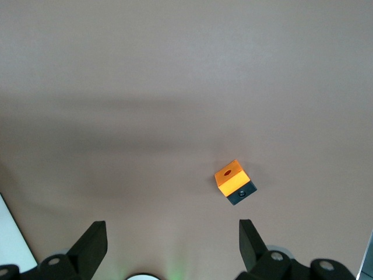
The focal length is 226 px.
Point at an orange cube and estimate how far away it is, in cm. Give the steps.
Location: (234, 181)
Edges: (223, 168), (244, 198)
Apparent span = sqrt((244 - 223)^2 + (198 - 168)^2) = 37 px
True span: about 9.2 cm
Distance from the camera = focal length * true span / apparent span = 226 * 9.2 / 37 = 56.2 cm
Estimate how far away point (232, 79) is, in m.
0.54
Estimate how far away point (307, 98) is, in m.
0.55
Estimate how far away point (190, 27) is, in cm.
50.5
